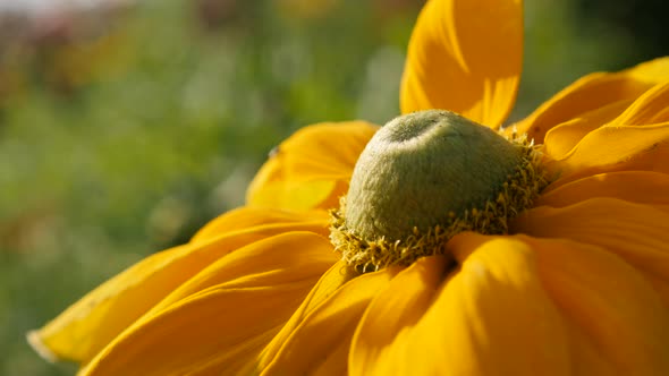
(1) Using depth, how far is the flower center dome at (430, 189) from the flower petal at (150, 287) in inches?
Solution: 1.4
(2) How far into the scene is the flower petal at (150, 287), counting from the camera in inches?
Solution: 5.6
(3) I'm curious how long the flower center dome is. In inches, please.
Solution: 0.8
